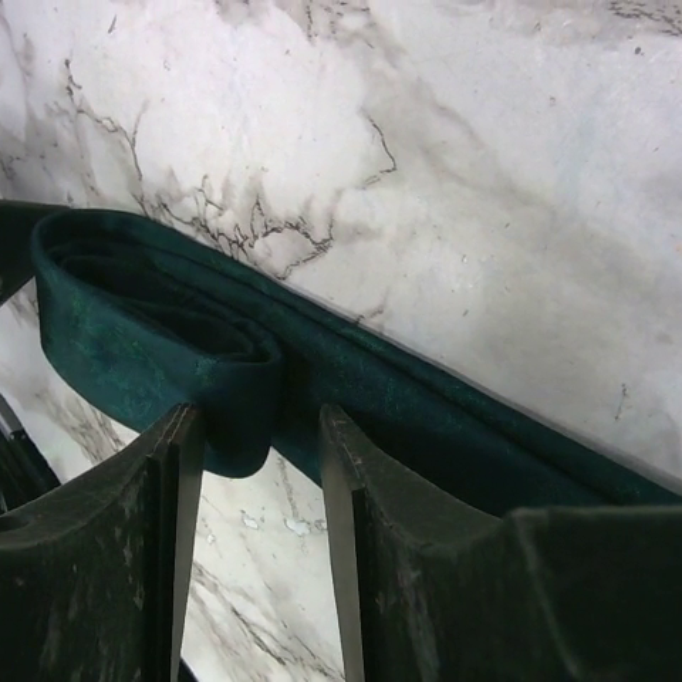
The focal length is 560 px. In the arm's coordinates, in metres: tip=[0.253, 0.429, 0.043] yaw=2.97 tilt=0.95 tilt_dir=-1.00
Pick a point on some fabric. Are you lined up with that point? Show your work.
Fabric: at (157, 323)
Where the gripper would land if it went straight down: (259, 417)
Error right in the image ≈ -0.032 m
Error up in the image ≈ 0.024 m
Image right, in the arm's axes = (cos(yaw), sin(yaw)) = (cos(2.97), sin(2.97)) = (-0.985, 0.171)
Image up, in the arm's axes = (-sin(yaw), cos(yaw)) = (-0.171, -0.985)
Move = error right × image right + error up × image up = -0.032 × (-0.985, 0.171) + 0.024 × (-0.171, -0.985) = (0.027, -0.029) m
Goal = tip + move = (0.253, 0.429) + (0.027, -0.029) = (0.280, 0.400) m
Distance to move = √(0.027² + (-0.029)²) = 0.040 m
Lined up (within 0.02 m)? 0.040 ≥ 0.02, so no
